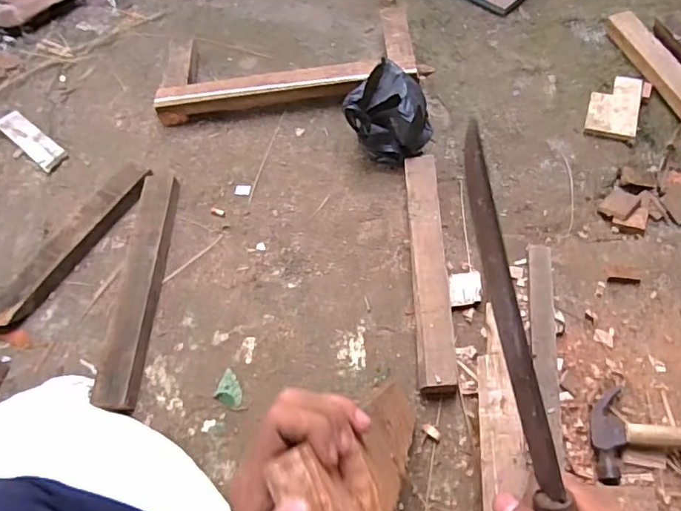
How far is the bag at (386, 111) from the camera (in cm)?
105.7
